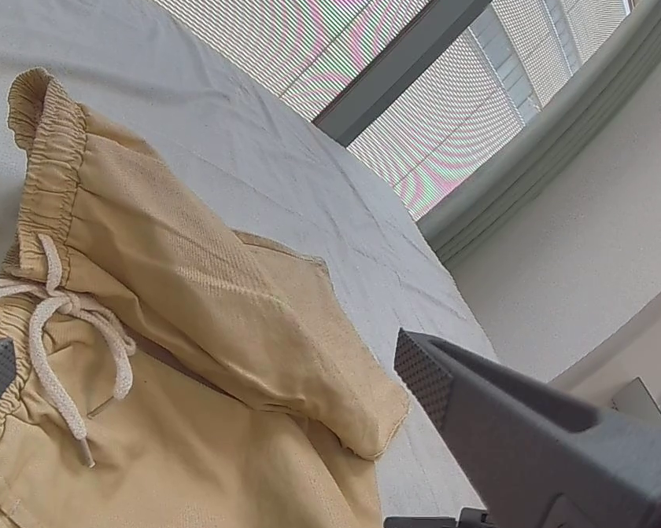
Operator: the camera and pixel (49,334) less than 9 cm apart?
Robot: nope
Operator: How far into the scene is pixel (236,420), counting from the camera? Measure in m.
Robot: about 0.283 m
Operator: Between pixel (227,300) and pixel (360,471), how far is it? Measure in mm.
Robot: about 224 mm
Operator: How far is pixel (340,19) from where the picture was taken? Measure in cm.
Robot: about 123.5 cm
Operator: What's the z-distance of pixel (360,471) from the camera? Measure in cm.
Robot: about 37.0 cm
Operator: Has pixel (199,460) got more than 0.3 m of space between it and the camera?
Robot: nope
